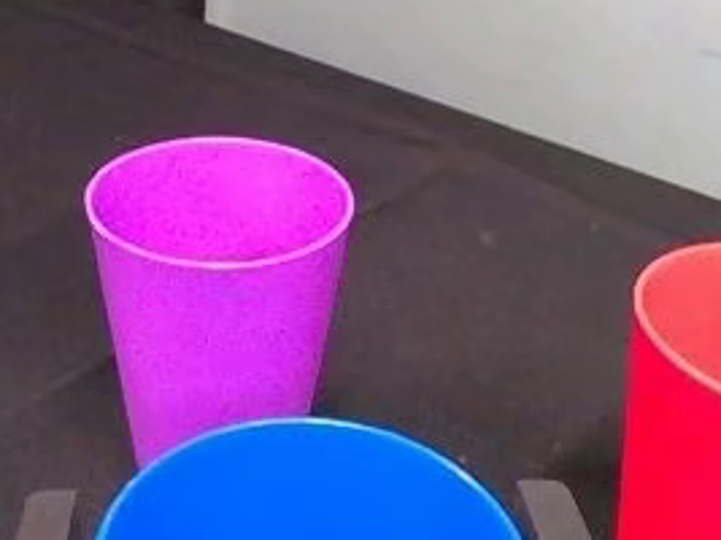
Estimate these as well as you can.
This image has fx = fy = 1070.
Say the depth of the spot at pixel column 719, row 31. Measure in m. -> It's about 0.716 metres away.
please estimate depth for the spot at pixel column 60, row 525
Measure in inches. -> Around 6.6 inches.
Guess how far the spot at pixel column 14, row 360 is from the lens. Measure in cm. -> It's roughly 32.3 centimetres from the lens.
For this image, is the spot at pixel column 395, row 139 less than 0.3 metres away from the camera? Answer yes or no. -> No.
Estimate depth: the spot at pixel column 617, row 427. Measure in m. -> Looks like 0.322 metres.
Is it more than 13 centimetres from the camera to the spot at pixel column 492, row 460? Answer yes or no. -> Yes.
